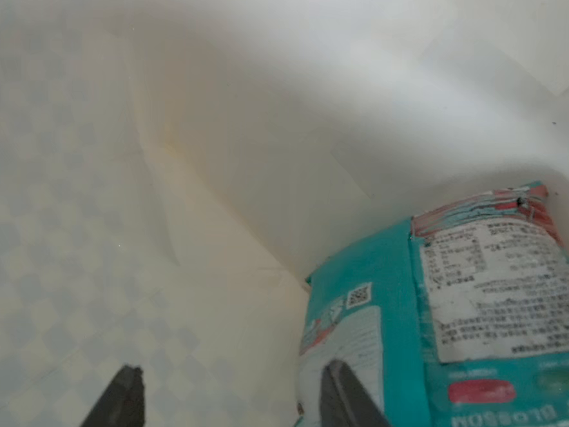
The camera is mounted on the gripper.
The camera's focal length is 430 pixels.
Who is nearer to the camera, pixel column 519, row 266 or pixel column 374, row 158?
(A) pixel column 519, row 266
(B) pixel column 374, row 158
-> (A)
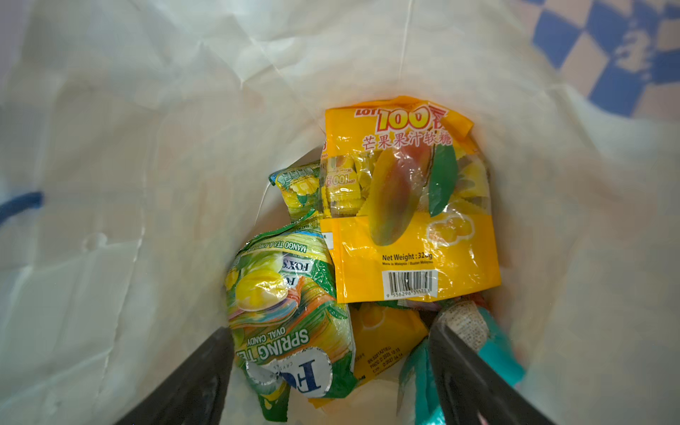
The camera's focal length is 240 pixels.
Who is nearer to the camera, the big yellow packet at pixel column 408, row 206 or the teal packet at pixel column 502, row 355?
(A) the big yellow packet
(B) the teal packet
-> (B)
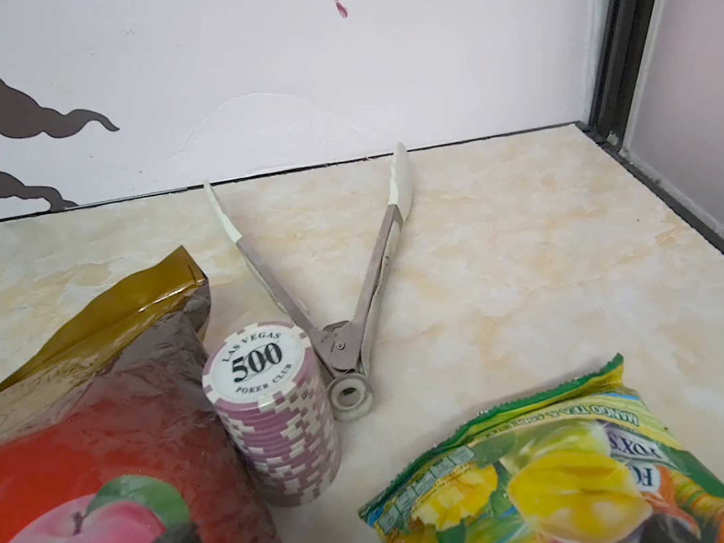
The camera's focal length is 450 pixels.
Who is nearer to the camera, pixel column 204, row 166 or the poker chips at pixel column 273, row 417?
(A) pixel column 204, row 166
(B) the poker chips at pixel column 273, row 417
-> (B)
